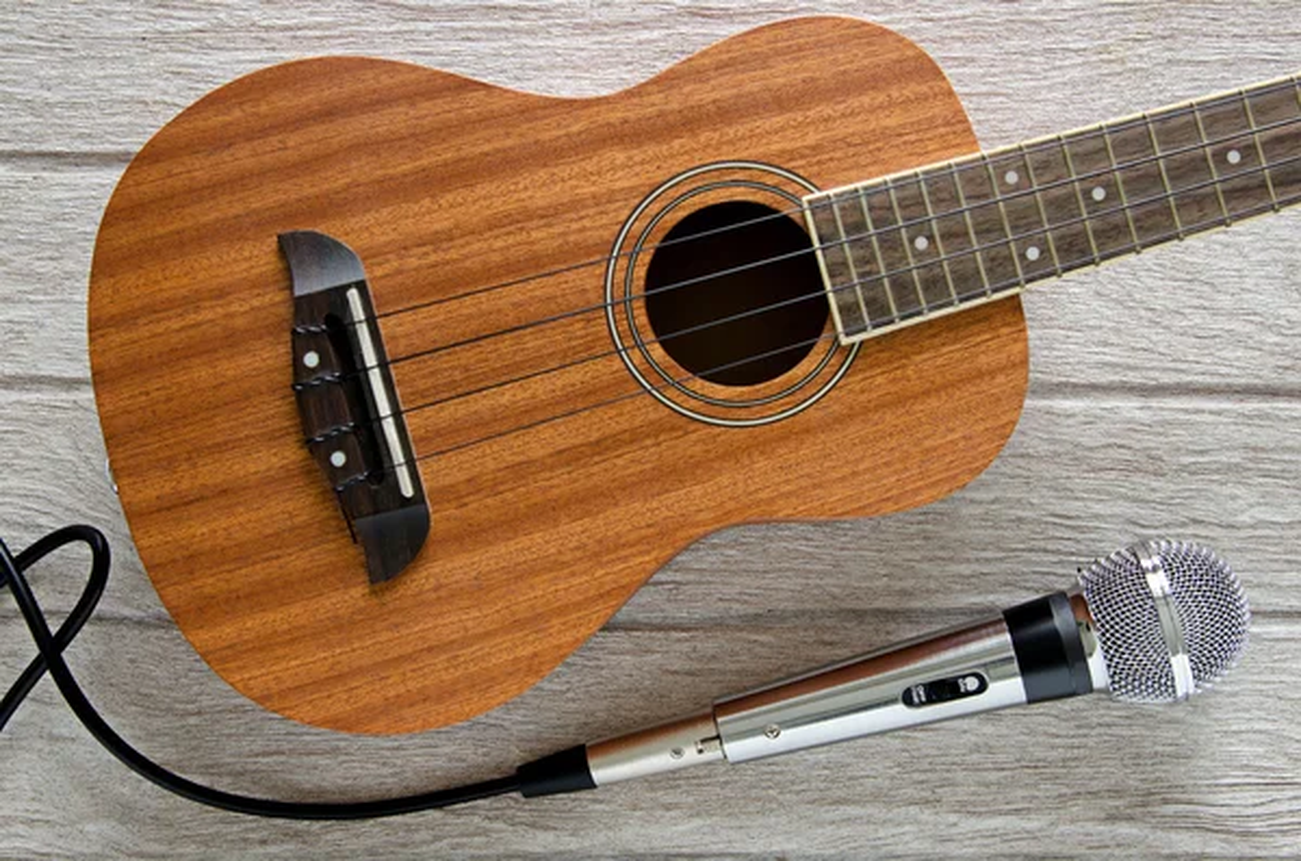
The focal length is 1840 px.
The microphone is how far from the camera? Use mm. Answer: 580 millimeters
Along the viewing direction, how far away is the ukulele string at column 853, row 287? Use mm. Answer: 573 millimeters
Check whether the distance from the camera to the ukulele bridge exceeds 1000 millimeters. Reply YES or NO. Answer: NO
Give me the depth of the ukulele sound hole. Use mm. Answer: 613 millimeters
Please tell me the depth of the microphone mesh head as seen from the camera. Use mm. Answer: 567 millimeters
Looking at this photo, what's the depth of the ukulele? Use mm. Answer: 573 millimeters
